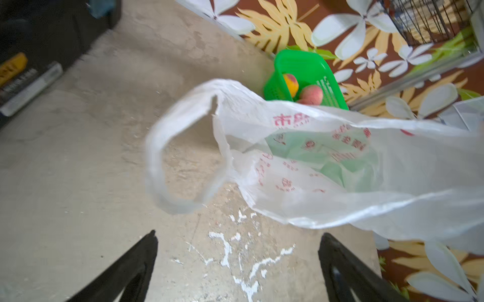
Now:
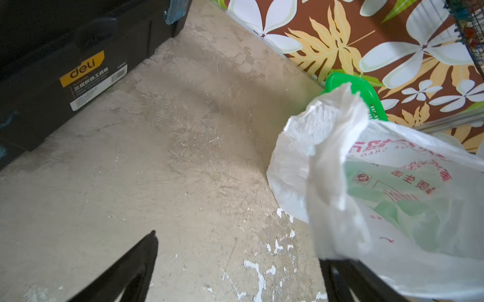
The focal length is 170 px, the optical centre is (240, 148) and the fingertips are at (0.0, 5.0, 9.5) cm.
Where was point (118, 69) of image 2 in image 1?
[48, 69]
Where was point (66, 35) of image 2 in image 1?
out of view
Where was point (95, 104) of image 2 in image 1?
[33, 107]
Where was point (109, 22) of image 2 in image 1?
[17, 24]
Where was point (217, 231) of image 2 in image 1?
[180, 210]
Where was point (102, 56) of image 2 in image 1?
[24, 58]
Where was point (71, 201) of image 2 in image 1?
[22, 202]
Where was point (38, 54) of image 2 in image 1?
out of view
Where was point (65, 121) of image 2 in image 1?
[2, 128]
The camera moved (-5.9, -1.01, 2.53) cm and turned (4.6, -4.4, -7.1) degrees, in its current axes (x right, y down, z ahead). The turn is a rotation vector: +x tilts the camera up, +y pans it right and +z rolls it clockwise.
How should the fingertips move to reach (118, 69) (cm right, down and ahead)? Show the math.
In image 1: (48, 69)
Lens distortion: small
Without the rotation = (48, 69) rotated by (-4.6, 4.4, 7.1) degrees = (90, 71)
Parallax in x = 90 - 118 = -28 px
Pixels from centre = 90 - 240 = -150 px
Depth = (focal length × move right - pixels from centre × move ahead) / parallax = (170 × (-5.9) - (-150) × 2.53) / (-28) = (-1003 - (-379.5)) / (-28) = -623.5 / (-28) = 22.3 cm
Right of the camera ≈ -16.0 cm
Down from the camera ≈ -9.7 cm
Offset = (right, down, depth) - fingertips = (-16.0, -9.7, 22.3) - (0.0, 5.0, 9.5) = (-16.0, -14.7, 12.8) cm
If I closed now, would that point be between the fingertips? no
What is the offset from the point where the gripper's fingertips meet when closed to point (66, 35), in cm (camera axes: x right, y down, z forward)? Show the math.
In image 1: out of view, so can't triangulate
Depth ≈ 13.4 cm
Right of the camera ≈ -13.7 cm
Down from the camera ≈ -8.4 cm
Offset = (right, down, depth) - fingertips = (-13.7, -8.4, 13.4) - (0.0, 5.0, 9.5) = (-13.7, -13.4, 3.9) cm
If I closed now, would that point be between the fingertips? no
